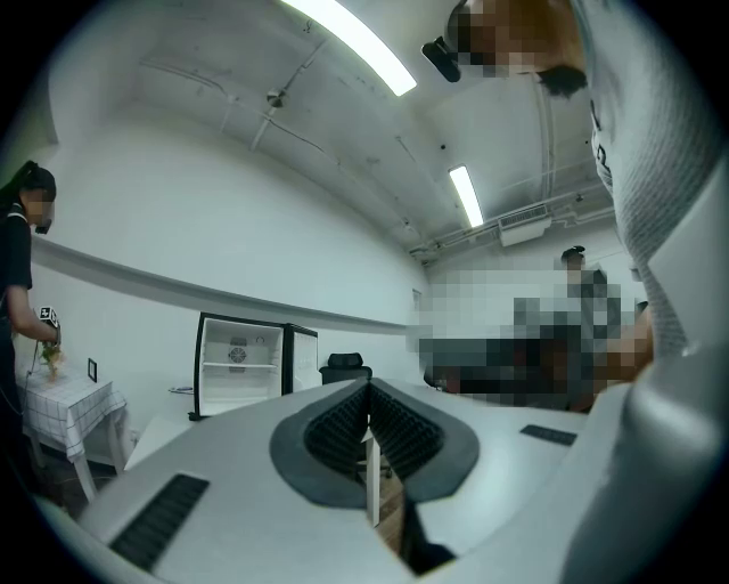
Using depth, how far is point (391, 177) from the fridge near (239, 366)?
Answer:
Approx. 279.0 cm
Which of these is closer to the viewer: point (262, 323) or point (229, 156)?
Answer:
Point (262, 323)
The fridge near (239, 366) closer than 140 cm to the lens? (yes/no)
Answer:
Yes
